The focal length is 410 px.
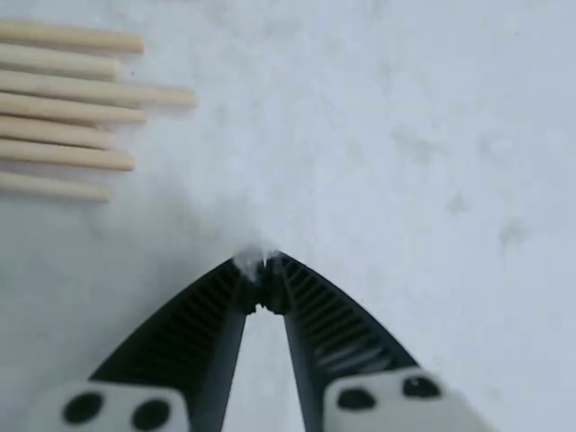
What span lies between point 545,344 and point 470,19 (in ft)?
0.452

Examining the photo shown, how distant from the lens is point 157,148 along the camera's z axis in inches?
5.10

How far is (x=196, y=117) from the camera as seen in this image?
0.437 ft

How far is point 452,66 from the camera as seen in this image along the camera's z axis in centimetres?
16.2

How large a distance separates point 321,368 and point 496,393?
117 millimetres

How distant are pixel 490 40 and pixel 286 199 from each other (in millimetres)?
111

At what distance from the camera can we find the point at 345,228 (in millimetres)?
147

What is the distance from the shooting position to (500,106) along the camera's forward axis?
16.8 cm

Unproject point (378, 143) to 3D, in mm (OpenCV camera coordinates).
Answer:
(35, -24, 152)

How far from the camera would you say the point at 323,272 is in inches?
5.66

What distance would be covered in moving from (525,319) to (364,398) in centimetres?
12.5

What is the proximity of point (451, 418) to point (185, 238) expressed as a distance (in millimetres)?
89

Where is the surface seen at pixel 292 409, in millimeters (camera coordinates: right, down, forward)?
(3, 68, 141)

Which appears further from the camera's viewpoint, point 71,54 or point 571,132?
point 571,132

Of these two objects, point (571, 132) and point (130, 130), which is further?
point (571, 132)

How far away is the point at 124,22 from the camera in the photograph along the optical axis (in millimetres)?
127

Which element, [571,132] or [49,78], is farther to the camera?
[571,132]

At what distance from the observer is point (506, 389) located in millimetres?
165

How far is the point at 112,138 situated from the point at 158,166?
0.016 meters

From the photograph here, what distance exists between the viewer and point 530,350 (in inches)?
6.65

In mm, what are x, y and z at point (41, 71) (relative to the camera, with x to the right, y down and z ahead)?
(-70, -40, 120)
